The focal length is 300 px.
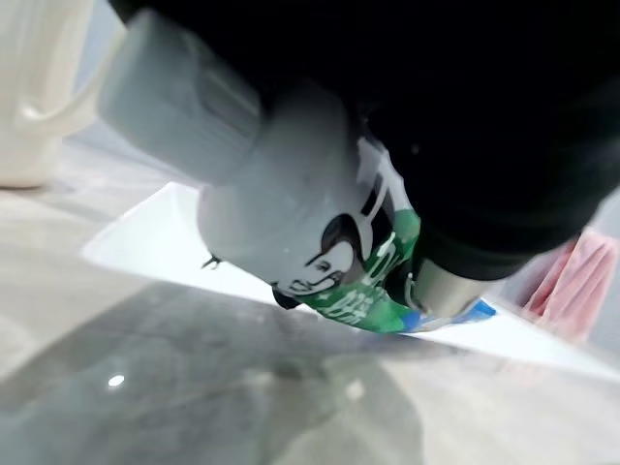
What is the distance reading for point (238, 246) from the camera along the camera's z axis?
0.310 ft

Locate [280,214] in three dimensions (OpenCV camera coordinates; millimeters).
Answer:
(-11, -10, 87)

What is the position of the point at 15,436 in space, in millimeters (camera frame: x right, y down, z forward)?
(-81, 50, 80)

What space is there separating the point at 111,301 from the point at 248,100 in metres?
0.128

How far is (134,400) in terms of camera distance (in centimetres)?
10.4

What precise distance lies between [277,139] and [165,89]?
0.084 feet

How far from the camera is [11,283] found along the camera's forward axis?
134mm

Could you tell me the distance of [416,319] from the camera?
0.174 metres

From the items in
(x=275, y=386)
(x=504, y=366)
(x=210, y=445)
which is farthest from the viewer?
(x=504, y=366)

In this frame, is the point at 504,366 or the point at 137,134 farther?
the point at 504,366

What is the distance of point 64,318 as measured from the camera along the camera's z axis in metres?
0.126

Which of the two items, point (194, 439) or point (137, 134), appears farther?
point (194, 439)

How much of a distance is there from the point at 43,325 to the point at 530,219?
0.169m

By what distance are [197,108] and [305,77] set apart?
0.025m

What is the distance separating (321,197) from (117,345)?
4.07 inches

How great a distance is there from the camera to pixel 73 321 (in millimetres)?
127

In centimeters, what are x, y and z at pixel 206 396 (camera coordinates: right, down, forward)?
(-4.2, 5.5, 11.5)

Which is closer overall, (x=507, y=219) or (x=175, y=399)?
(x=507, y=219)

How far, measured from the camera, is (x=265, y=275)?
105 millimetres

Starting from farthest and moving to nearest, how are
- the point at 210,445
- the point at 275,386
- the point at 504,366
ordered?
the point at 504,366 → the point at 275,386 → the point at 210,445

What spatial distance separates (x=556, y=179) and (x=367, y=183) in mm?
52

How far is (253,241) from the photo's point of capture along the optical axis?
0.093 metres

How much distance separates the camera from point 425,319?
0.609ft
